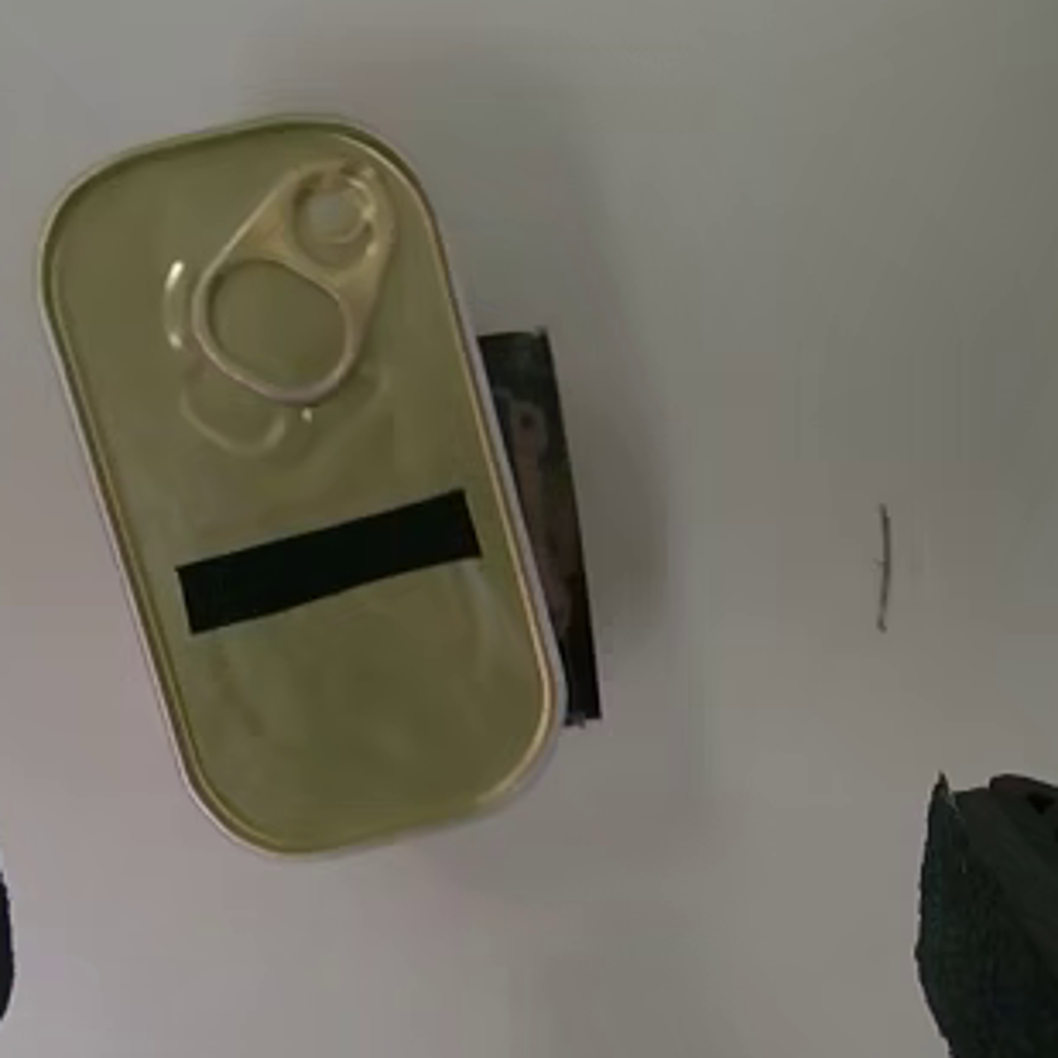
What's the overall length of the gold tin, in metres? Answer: 0.099
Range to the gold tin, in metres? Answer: 0.187
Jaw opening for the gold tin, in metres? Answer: 0.055
